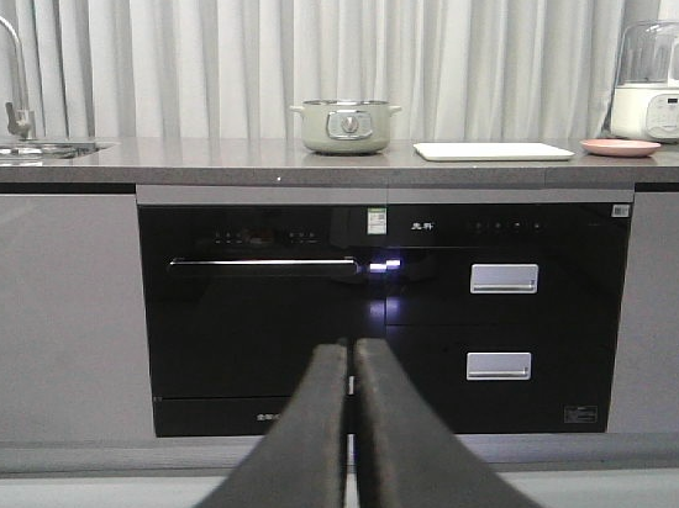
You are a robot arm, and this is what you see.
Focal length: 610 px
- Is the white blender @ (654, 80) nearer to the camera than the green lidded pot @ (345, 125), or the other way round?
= green lidded pot
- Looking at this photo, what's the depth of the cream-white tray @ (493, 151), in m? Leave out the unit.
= 1.62
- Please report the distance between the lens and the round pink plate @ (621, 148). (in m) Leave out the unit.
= 1.53
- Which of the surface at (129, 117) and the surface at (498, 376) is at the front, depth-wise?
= surface at (498, 376)
